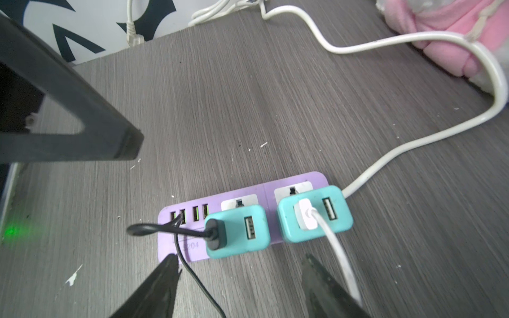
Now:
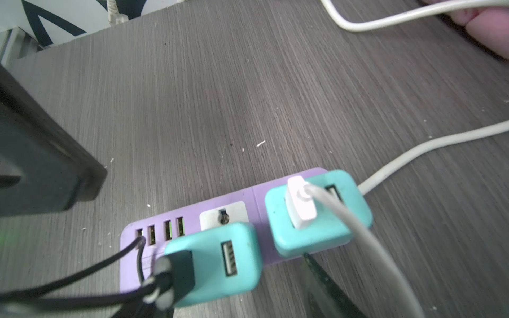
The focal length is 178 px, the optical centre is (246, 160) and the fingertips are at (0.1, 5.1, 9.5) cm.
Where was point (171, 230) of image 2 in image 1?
[198, 214]
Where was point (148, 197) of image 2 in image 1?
[172, 190]
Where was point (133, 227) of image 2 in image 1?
[168, 209]
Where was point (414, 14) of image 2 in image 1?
[384, 41]
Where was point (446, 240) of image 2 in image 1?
[409, 216]
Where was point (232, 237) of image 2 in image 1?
[252, 214]
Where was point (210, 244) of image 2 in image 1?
[236, 217]
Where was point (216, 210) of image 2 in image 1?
[235, 200]
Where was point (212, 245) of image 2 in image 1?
[238, 218]
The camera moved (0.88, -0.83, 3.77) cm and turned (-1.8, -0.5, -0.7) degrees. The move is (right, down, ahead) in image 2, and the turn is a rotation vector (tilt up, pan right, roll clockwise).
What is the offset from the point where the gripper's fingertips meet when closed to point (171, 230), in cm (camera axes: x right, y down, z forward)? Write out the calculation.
In image 1: (198, 214)
Lens distortion: small
With the camera's turn undone = (198, 214) rotated by (1.8, 0.5, 0.7) degrees = (199, 207)
Disparity in x = 199 - 171 = 28 px
Pixels from centre = 199 - 246 = -47 px
Depth = (focal length × move right - pixels from centre × move ahead) / disparity = (178 × 0.88 - (-47) × 3.77) / 28 = (156.64 - (-177.19)) / 28 = 333.83 / 28 = 11.9 cm
Right of the camera ≈ -5.0 cm
Down from the camera ≈ 4.4 cm
Offset = (right, down, depth) - fingertips = (-5.0, 4.4, 11.9) - (0.1, 5.1, 9.5) = (-5.1, -0.7, 2.4) cm
Between the fingers? no
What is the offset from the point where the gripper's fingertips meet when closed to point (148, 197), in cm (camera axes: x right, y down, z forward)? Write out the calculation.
In image 1: (172, 190)
Lens distortion: small
With the camera's turn undone = (172, 190) rotated by (1.8, 0.5, 0.7) degrees = (174, 183)
Disparity in x = 174 - 148 = 26 px
Pixels from centre = 174 - 246 = -72 px
Depth = (focal length × move right - pixels from centre × move ahead) / disparity = (178 × 0.88 - (-72) × 3.77) / 26 = (156.64 - (-271.44)) / 26 = 428.08 / 26 = 16.5 cm
Right of the camera ≈ -9.0 cm
Down from the camera ≈ 3.3 cm
Offset = (right, down, depth) - fingertips = (-9.0, 3.3, 16.5) - (0.1, 5.1, 9.5) = (-9.1, -1.8, 7.0) cm
Between the fingers? no
